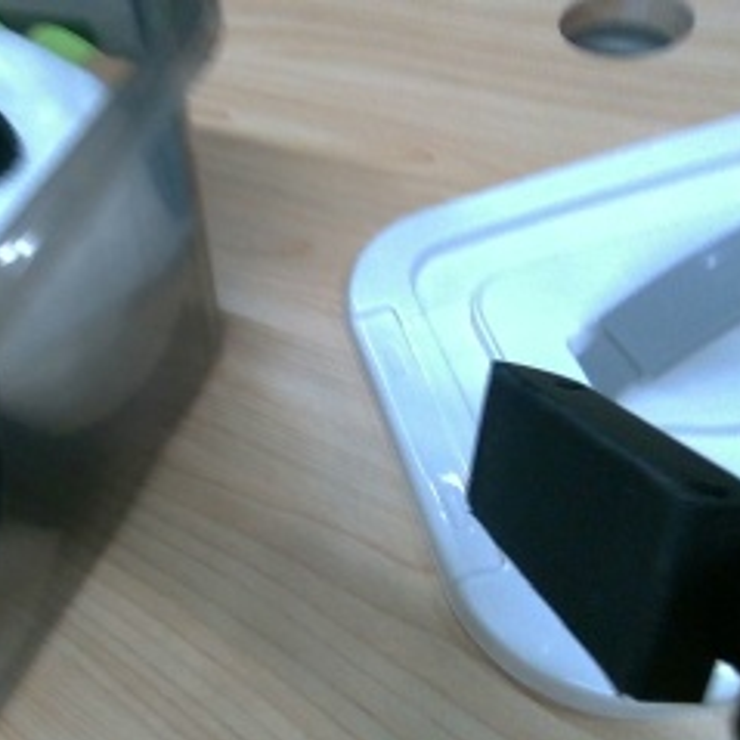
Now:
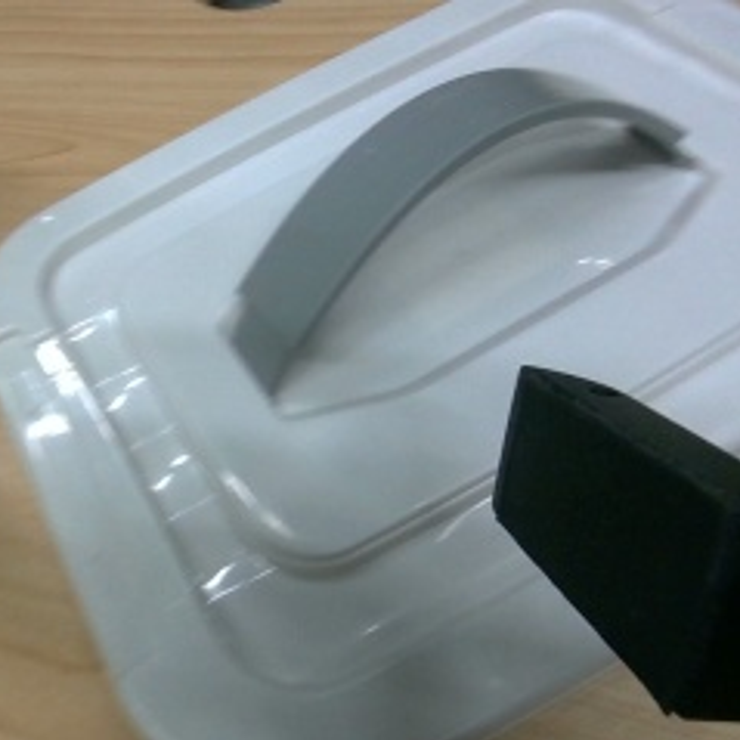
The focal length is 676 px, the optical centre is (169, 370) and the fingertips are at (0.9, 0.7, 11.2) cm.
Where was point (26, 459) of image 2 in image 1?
[387, 406]
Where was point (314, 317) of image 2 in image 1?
[672, 357]
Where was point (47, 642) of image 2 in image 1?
[392, 544]
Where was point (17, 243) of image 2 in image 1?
[391, 237]
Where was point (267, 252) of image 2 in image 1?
[638, 296]
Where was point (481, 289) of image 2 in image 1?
out of view
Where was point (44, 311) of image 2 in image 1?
[413, 297]
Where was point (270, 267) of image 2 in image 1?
[639, 309]
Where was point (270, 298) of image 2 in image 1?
[630, 333]
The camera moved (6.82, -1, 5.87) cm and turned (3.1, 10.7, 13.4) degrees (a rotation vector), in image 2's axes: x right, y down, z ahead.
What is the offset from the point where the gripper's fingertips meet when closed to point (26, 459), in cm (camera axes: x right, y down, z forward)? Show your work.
Match in image 1: (387, 406)
Lens distortion: small
With the camera's turn undone = (387, 406) rotated by (-3.1, -10.7, -13.4) degrees = (262, 405)
Shift in x = 262 - 26 = 236 px
Pixels from centre = 262 - 169 = 93 px
Depth = (focal length * move right - pixels from centre * move ahead) / shift = (676 * 6.82 - 93 * 5.87) / 236 = (4610.32 - 545.91) / 236 = 4064.41 / 236 = 17.2 cm
Right of the camera = (x - centre x) * depth / focal length = (26 - 169) * 17.2 / 676 = -3.6 cm
Down from the camera = (y - centre y) * depth / focal length = (459 - 370) * 17.2 / 676 = 2.3 cm
From the fingertips = (right, down, depth) - fingertips = (-3.6, 2.3, 17.2) - (0.9, 0.7, 11.2) = (-4.5, 1.6, 6.0) cm
Between the fingers? no
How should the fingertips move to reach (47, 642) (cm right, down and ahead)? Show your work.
Match in image 1: (392, 544)
Lens distortion: small
With the camera's turn undone = (392, 544) rotated by (-3.1, -10.7, -13.4) degrees = (298, 534)
Shift in x = 298 - 47 = 251 px
Pixels from centre = 298 - 169 = 129 px
Depth = (focal length * move right - pixels from centre * move ahead) / shift = (676 * 6.82 - 129 * 5.87) / 251 = (4610.32 - 757.23) / 251 = 3853.09 / 251 = 15.4 cm
Right of the camera = (x - centre x) * depth / focal length = (47 - 169) * 15.4 / 676 = -2.8 cm
Down from the camera = (y - centre y) * depth / focal length = (642 - 370) * 15.4 / 676 = 6.2 cm
From the fingertips = (right, down, depth) - fingertips = (-2.8, 6.2, 15.4) - (0.9, 0.7, 11.2) = (-3.7, 5.5, 4.2) cm
Between the fingers? no
